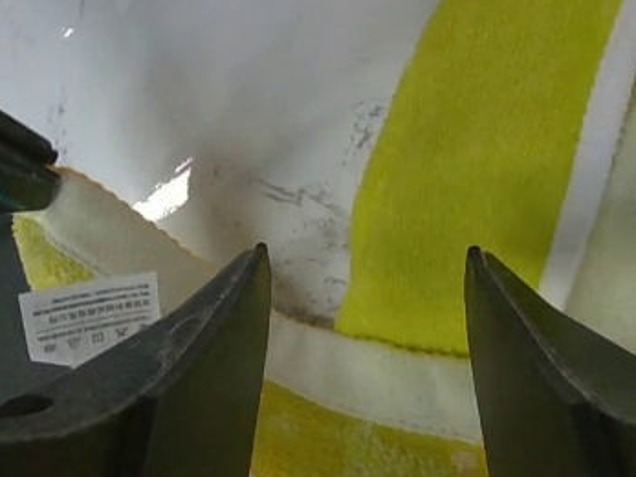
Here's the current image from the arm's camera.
### Would a move to the left bring the gripper in line with the towel near (488, 136)?
No

### The towel near (488, 136): how far in front of the fingers, along the direction the hand points? Tell me briefly.
Estimated 2.5 centimetres.

